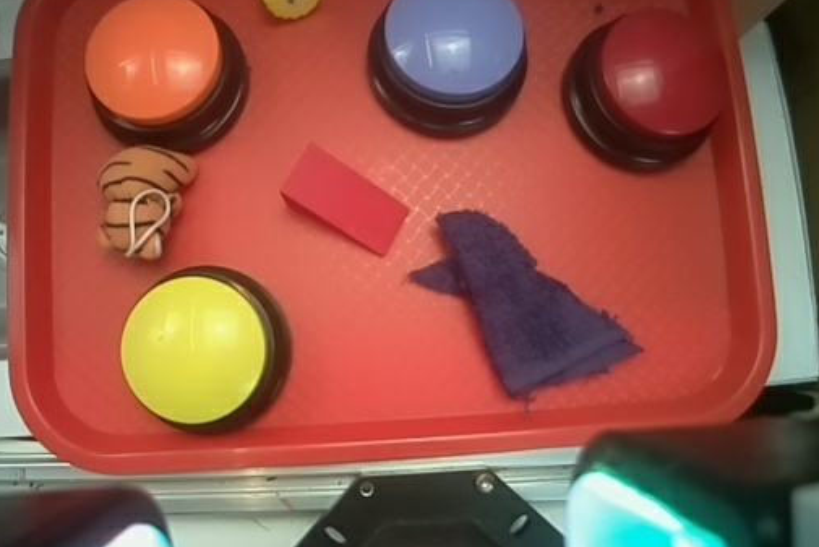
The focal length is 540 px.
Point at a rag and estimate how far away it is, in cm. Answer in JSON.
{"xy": [526, 301], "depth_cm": 28.9}
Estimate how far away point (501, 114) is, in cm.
29.9
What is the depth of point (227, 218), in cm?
30.1
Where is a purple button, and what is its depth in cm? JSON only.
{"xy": [451, 41], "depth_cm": 27.1}
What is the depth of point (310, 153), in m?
0.284
